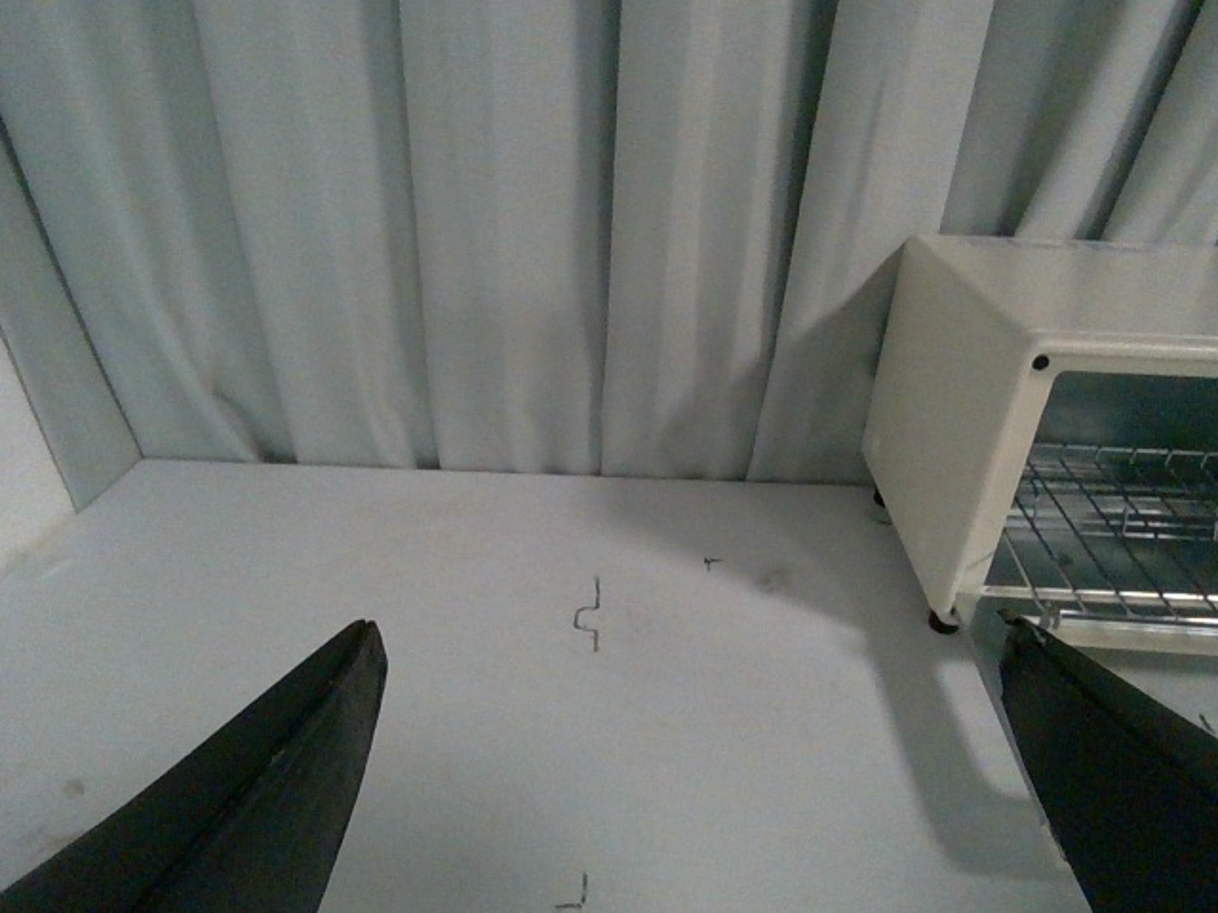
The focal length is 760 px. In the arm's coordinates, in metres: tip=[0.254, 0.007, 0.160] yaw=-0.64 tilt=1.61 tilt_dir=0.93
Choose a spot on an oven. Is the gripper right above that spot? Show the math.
Oven: at (988, 417)
Going straight down, the gripper lands: below the image
Gap right in the image: about 0.189 m
Gap up in the image: about 0.272 m
Image right, in the arm's axes = (cos(yaw), sin(yaw)) = (cos(-0.64), sin(-0.64)) = (0.802, -0.597)
Image up, in the arm's axes = (-sin(yaw), cos(yaw)) = (0.597, 0.802)
Move = gap right * image right + gap up * image up = 0.189 * (0.802, -0.597) + 0.272 * (0.597, 0.802) = (0.314, 0.105) m
Goal = tip + move = (0.254, 0.007) + (0.314, 0.105) = (0.568, 0.112) m
Distance to move = sqrt(0.314^2 + 0.105^2) = 0.331 m
Lined up (within 0.02 m)? 0.331 >= 0.02, so no
